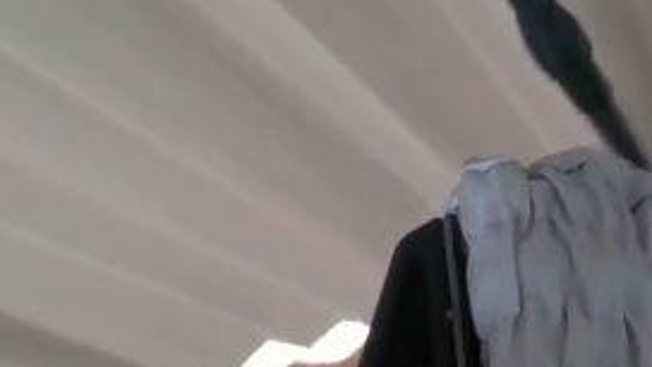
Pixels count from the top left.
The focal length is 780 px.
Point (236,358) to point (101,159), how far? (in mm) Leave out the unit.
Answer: 640
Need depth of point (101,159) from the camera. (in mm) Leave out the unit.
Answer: 966
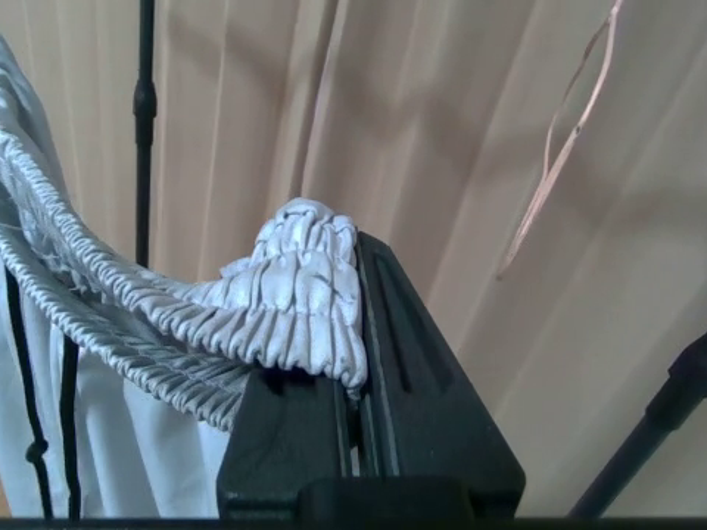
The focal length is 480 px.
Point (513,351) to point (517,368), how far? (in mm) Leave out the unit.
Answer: 33
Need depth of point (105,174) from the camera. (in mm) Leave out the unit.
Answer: 1058
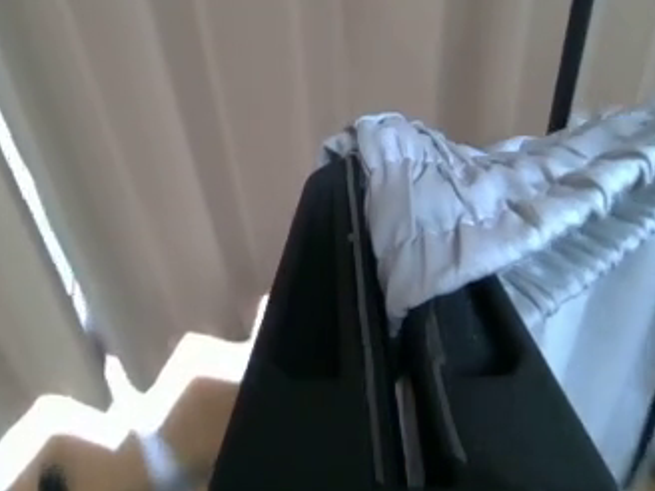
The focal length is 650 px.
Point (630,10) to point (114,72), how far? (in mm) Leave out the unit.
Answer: 879
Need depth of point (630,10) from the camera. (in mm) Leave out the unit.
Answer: 1113
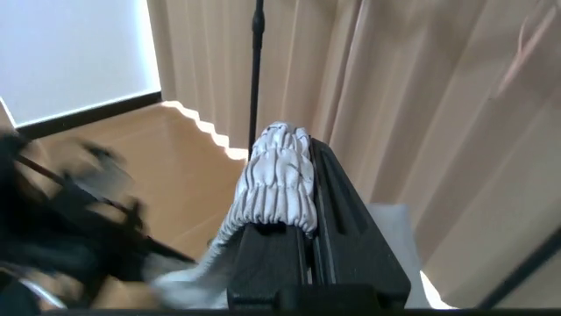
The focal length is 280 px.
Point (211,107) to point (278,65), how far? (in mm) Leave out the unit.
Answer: 527
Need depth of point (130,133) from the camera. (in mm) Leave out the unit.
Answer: 1509
